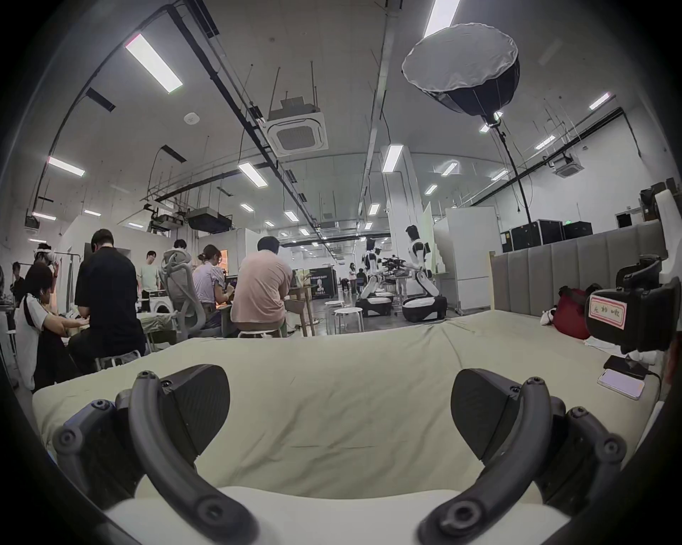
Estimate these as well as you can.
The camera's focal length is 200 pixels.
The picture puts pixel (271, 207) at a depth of 7.6 m.
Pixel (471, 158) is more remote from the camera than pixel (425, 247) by 2.9 m.
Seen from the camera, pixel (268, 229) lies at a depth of 8.0 m.
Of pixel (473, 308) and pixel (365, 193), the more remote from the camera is pixel (365, 193).
